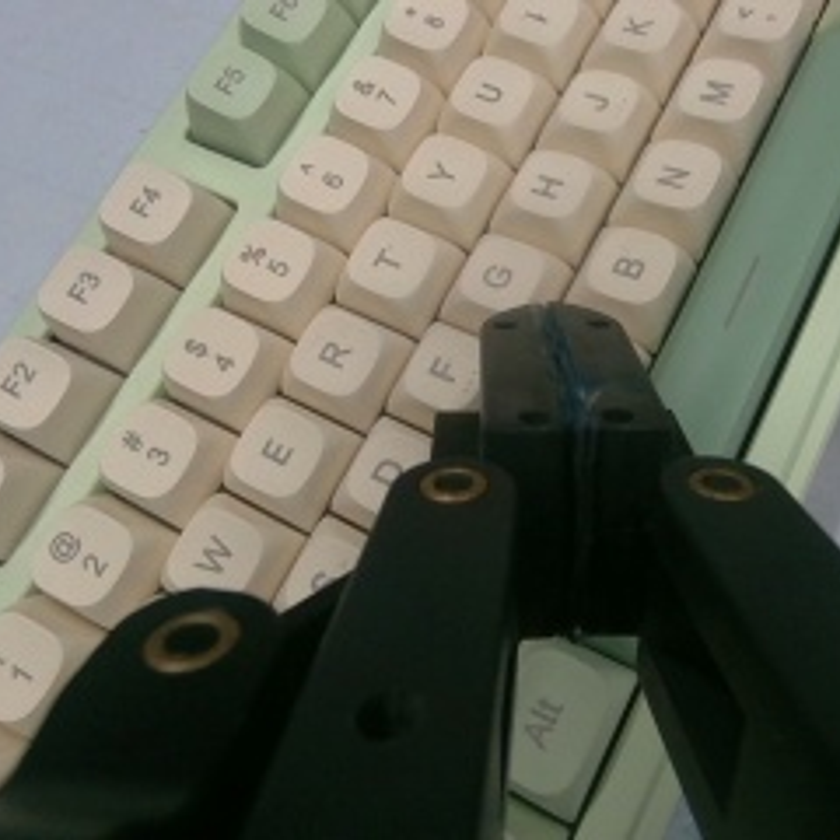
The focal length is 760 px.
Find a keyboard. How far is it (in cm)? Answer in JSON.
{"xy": [418, 166], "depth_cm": 13.5}
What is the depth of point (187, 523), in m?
0.12
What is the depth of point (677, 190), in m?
0.13
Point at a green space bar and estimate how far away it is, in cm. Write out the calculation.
Position in the image: (778, 229)
Edge pixels: (739, 192), (834, 236)
Apparent span = √((834 − 739)² + (236 − 192)²) = 105 px
Real span ≈ 1.7 cm
Depth = focal length × real span ÷ apparent span = 760 × 1.7 ÷ 105 = 12.3 cm
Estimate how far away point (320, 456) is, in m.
0.12
